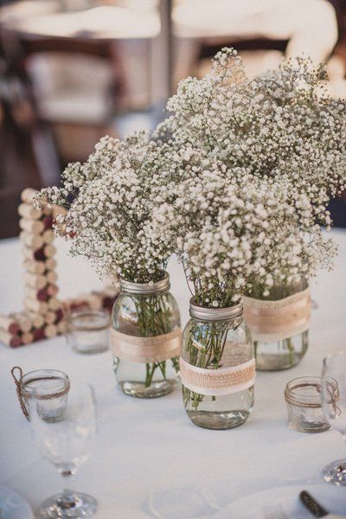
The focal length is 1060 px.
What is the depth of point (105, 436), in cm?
141.3
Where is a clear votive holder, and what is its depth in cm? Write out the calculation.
Pixel: (305, 405)
Edge pixels: (299, 377), (310, 432)
Size in the image = sqrt((310 - 299)**2 + (432 - 377)**2) = 56 px
Real size ~ 7.4 cm
Depth = focal length * real size / size in the image = 1060 * 7.4 / 56 = 140.1 cm
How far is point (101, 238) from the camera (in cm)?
144.0
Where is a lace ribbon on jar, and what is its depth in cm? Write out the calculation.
Pixel: (217, 378)
Edge pixels: (181, 378), (254, 377)
Size in the image = sqrt((254 - 181)**2 + (378 - 377)**2) = 73 px
Real size ~ 9.6 cm
Depth = focal length * real size / size in the image = 1060 * 9.6 / 73 = 139.4 cm
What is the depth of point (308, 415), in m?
1.410
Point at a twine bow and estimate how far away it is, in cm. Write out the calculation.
Pixel: (20, 390)
Edge pixels: (15, 366), (28, 420)
Size in the image = sqrt((28 - 15)**2 + (420 - 366)**2) = 56 px
Real size ~ 7.7 cm
Depth = focal length * real size / size in the image = 1060 * 7.7 / 56 = 145.8 cm
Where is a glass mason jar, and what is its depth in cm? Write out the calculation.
Pixel: (218, 367)
Edge pixels: (214, 308), (220, 427)
Size in the image = sqrt((220 - 214)**2 + (427 - 308)**2) = 119 px
Real size ~ 15.7 cm
Depth = focal length * real size / size in the image = 1060 * 15.7 / 119 = 139.8 cm
